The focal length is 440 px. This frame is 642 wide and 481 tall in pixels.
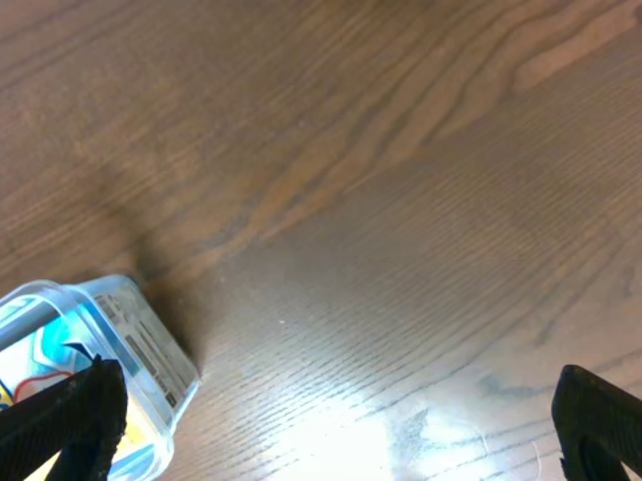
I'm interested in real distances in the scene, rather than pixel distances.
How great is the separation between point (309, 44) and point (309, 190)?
4.19 inches

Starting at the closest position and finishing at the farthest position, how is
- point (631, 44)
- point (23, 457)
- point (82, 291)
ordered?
point (23, 457) → point (82, 291) → point (631, 44)

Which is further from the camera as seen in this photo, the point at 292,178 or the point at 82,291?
the point at 292,178

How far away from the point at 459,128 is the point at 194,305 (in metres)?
0.24

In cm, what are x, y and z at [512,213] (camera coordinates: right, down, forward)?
(14.5, -2.1, 32.2)

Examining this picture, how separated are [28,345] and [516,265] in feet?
1.19

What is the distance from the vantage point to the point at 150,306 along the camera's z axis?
1.129ft

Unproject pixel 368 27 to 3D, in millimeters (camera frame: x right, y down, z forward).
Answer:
(35, -156, 313)

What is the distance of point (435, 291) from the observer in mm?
331

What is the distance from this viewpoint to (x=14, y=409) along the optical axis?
7.2 cm

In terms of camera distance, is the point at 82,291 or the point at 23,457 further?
the point at 82,291

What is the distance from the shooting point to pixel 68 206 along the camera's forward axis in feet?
1.11

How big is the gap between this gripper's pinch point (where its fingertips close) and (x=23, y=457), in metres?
0.06

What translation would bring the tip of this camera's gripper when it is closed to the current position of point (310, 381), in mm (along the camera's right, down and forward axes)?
(-11, 77, 249)

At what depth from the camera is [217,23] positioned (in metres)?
0.32

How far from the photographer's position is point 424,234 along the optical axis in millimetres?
327

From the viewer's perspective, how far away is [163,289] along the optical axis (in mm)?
342

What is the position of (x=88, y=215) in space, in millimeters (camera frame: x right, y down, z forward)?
(-178, -19, 339)

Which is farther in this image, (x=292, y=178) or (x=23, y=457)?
(x=292, y=178)

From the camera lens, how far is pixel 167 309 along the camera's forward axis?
0.34 metres

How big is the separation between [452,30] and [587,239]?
187mm

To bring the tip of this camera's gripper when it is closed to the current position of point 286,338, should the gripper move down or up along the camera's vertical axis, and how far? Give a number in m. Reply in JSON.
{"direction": "down", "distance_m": 0.042}

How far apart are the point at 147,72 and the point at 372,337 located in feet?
0.86

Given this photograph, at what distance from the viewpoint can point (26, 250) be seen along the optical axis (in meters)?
0.34

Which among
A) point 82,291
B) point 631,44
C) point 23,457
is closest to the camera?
point 23,457

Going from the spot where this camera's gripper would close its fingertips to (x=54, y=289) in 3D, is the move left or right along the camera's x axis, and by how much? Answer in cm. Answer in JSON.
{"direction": "left", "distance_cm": 16.1}

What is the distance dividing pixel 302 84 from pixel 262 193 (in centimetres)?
8.5
